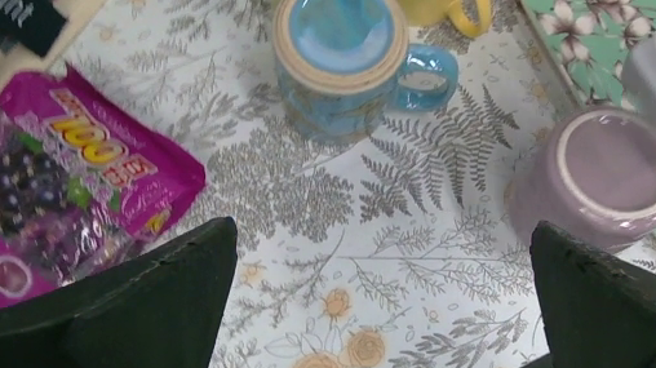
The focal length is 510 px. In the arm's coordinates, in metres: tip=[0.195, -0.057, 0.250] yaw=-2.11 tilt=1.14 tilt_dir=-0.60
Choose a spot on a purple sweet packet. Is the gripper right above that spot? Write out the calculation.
Purple sweet packet: at (75, 176)
Where the gripper would land: (343, 278)
Offset right in the image ~ -0.169 m
Offset up in the image ~ 0.054 m
Image right, in the arm's axes = (cos(yaw), sin(yaw)) = (cos(-2.11), sin(-2.11)) = (-0.513, -0.858)
Image up, in the arm's axes = (-sin(yaw), cos(yaw)) = (0.858, -0.513)
Move = offset right * image right + offset up * image up = -0.169 * (-0.513, -0.858) + 0.054 * (0.858, -0.513) = (0.133, 0.117) m
Target = tip + move = (0.195, -0.057) + (0.133, 0.117) = (0.328, 0.060) m
Distance to move = sqrt(0.133**2 + 0.117**2) = 0.177 m
Lined up (within 0.02 m)? 0.177 >= 0.02, so no
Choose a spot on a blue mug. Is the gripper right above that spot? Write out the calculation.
Blue mug: at (340, 47)
Where the gripper would land: (343, 278)
Offset right in the image ~ -0.012 m
Offset up in the image ~ 0.128 m
Image right, in the arm's axes = (cos(yaw), sin(yaw)) = (cos(-2.11), sin(-2.11)) = (-0.513, -0.858)
Image up, in the arm's axes = (-sin(yaw), cos(yaw)) = (0.858, -0.513)
Move = offset right * image right + offset up * image up = -0.012 * (-0.513, -0.858) + 0.128 * (0.858, -0.513) = (0.116, -0.055) m
Target = tip + move = (0.195, -0.057) + (0.116, -0.055) = (0.311, -0.112) m
Distance to move = sqrt(0.116**2 + (-0.055)**2) = 0.128 m
Lined up (within 0.02 m)? 0.128 >= 0.02, so no
